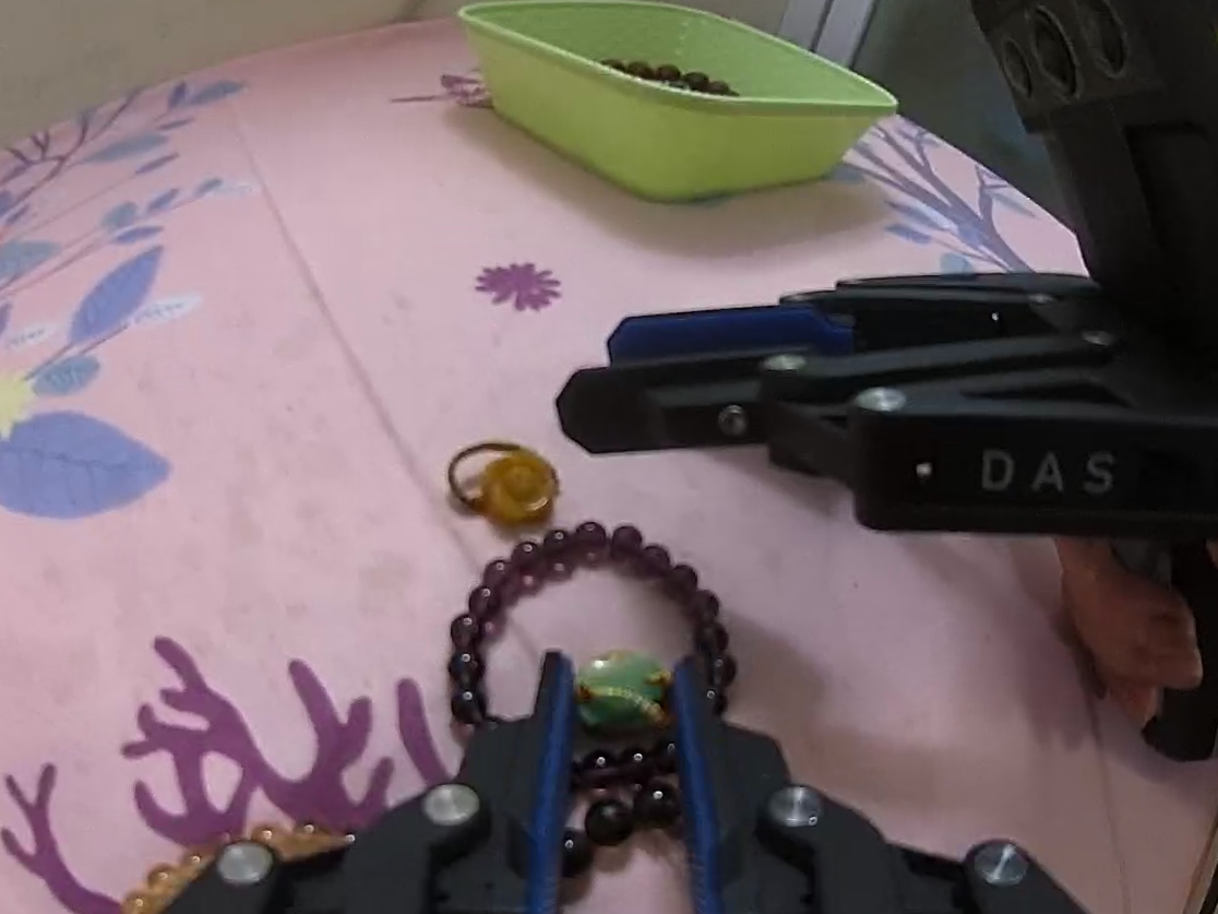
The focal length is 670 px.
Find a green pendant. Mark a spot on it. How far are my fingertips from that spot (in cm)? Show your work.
Where the fingertips would meet: at (613, 698), depth ≈ 13.1 cm
Green pendant: at (622, 686), depth ≈ 12.4 cm
Ahead = object depth - fingertip depth = 12.4 - 13.1 = -0.7 cm
Right of the fingertips ≈ 0.2 cm
Down from the fingertips ≈ -0.4 cm
Total distance = sqrt(ahead^2 + right^2 + down^2) = sqrt((-0.7)^2 + 0.2^2 + (-0.4)^2) = 0.8 cm
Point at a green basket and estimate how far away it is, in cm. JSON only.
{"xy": [799, 109], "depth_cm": 21.8}
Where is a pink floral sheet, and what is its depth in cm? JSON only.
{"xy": [107, 562], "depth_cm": 12.3}
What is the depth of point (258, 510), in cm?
14.0
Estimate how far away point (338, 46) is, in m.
0.333
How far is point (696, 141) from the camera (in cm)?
21.9
